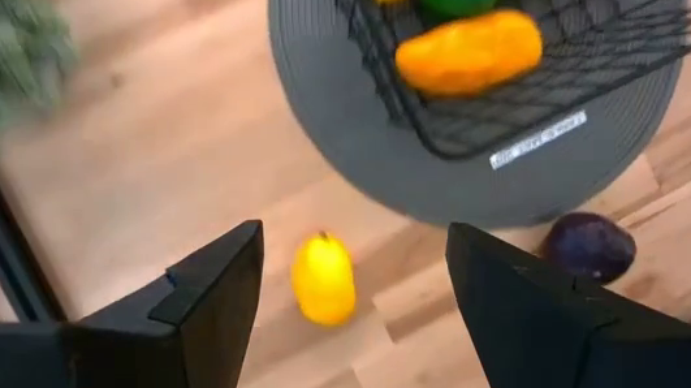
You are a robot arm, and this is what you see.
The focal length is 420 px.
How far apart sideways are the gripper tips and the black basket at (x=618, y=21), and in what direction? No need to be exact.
249 mm right.

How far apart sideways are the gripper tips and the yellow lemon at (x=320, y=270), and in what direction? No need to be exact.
14 mm left.

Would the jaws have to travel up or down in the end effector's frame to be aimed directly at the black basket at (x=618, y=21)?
Up.

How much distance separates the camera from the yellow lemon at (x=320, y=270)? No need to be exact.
305 mm.

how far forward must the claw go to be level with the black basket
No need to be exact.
297 mm.

